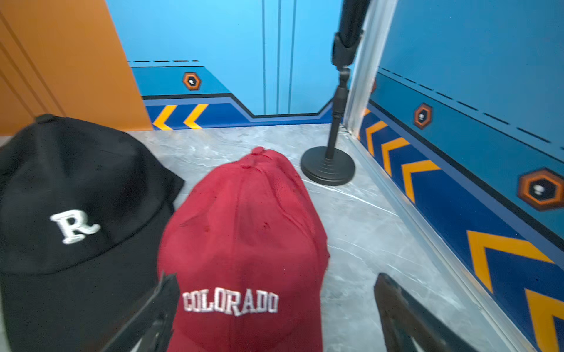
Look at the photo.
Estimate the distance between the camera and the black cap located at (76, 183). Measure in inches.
approximately 8.0 inches
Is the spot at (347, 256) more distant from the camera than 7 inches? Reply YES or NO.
YES
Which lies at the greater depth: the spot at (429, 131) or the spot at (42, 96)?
the spot at (42, 96)
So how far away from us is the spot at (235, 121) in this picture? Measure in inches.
approximately 23.2 inches
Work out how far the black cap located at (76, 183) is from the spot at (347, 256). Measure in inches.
approximately 12.9 inches
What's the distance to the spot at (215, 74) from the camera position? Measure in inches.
approximately 20.0 inches
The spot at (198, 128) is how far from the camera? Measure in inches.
approximately 23.0 inches
